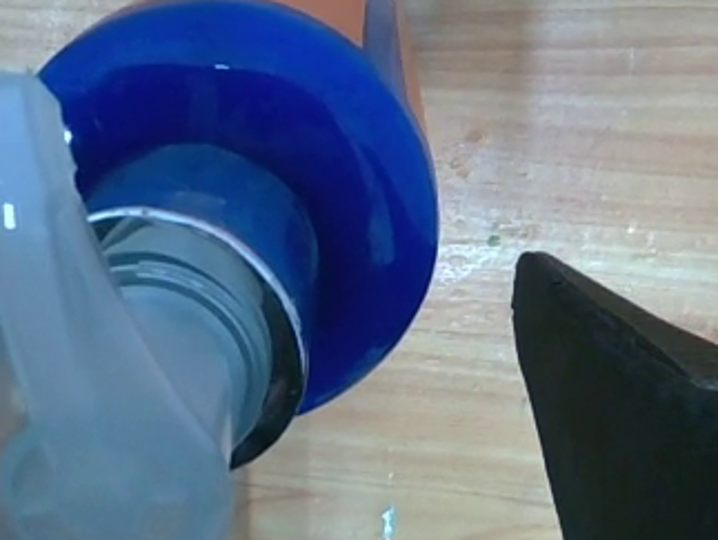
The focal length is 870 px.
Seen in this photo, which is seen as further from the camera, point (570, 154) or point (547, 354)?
point (570, 154)

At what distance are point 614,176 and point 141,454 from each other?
0.194 m

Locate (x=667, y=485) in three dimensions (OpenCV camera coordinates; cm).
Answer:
(3.2, 2.2, 9.7)

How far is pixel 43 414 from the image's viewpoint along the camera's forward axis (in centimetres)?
6.4

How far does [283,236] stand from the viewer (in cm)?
9.0

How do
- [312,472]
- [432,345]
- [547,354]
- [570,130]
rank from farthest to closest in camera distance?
1. [312,472]
2. [432,345]
3. [570,130]
4. [547,354]

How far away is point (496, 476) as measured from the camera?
0.920 ft

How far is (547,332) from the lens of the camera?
0.448 ft

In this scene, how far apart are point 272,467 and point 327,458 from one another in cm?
1.8

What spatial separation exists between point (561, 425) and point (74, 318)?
0.089 meters

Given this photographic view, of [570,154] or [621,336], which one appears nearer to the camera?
[621,336]

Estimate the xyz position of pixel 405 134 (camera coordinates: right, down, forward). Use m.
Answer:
(0.005, -0.015, 0.098)

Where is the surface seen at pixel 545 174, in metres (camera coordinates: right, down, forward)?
(0.050, -0.026, 0.237)

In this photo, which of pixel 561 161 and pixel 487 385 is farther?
pixel 487 385

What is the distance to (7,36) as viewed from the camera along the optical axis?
223mm

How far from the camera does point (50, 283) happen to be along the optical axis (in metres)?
0.058

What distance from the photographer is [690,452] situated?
0.301 ft

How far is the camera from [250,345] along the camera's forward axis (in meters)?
0.080

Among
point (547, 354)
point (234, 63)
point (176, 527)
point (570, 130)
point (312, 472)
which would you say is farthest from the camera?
point (312, 472)

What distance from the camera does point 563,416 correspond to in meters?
0.131

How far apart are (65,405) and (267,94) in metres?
0.045

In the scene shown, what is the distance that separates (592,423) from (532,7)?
0.431ft

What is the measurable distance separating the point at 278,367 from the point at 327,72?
1.30 inches
